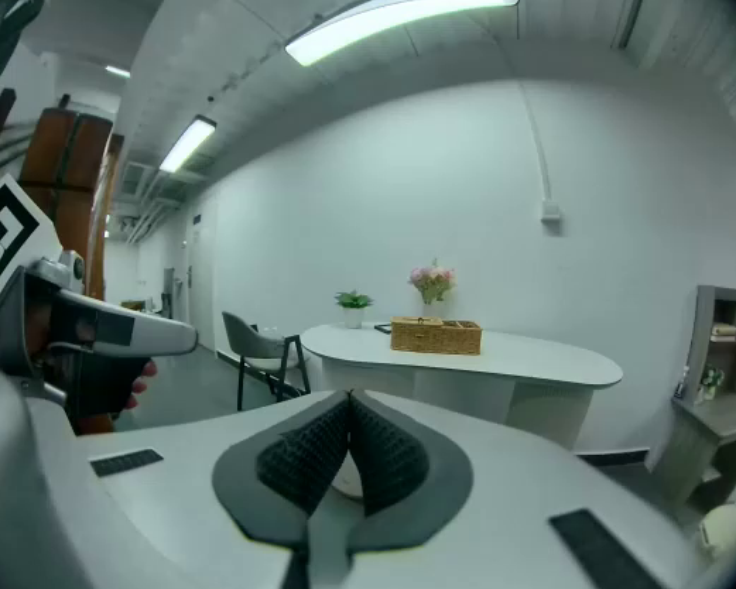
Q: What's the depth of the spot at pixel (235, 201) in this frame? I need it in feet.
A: about 6.5 ft
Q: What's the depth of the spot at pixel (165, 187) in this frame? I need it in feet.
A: about 8.0 ft
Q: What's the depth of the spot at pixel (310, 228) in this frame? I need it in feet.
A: about 5.0 ft
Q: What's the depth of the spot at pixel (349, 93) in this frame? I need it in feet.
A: about 4.2 ft
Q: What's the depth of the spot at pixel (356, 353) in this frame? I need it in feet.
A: about 2.3 ft
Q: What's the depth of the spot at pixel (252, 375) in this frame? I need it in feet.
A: about 6.5 ft
